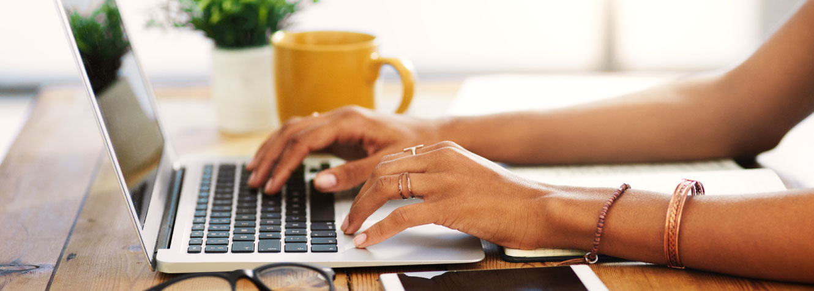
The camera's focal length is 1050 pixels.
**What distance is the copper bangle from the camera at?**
0.679 m

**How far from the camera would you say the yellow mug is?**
0.939 m

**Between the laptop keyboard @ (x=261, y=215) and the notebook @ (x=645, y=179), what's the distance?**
0.289 m

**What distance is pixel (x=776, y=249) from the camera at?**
0.661 m

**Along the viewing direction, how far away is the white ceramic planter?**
0.997 m

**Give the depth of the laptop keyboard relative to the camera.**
0.770 m

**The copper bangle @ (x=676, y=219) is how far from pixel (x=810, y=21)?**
0.245 m

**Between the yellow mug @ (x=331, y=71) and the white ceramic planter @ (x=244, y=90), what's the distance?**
0.105 m

